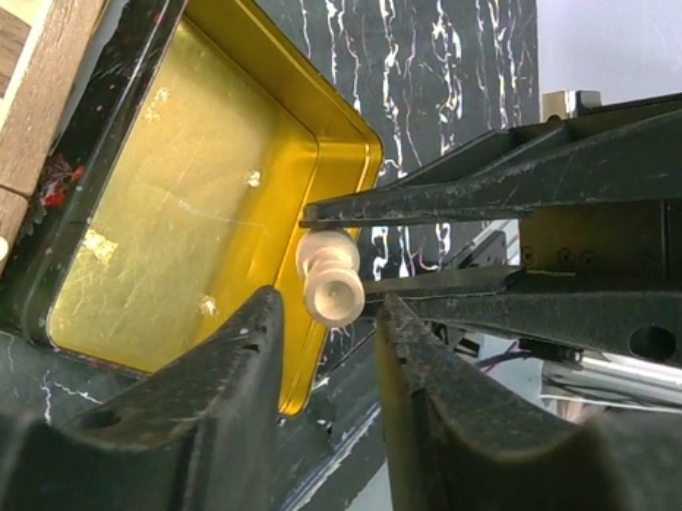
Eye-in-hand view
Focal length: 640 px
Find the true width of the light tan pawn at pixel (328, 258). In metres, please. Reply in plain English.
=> 0.012 m, roughly.
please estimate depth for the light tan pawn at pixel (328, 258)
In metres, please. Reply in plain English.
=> The camera is 0.146 m from the light tan pawn at pixel (328, 258).
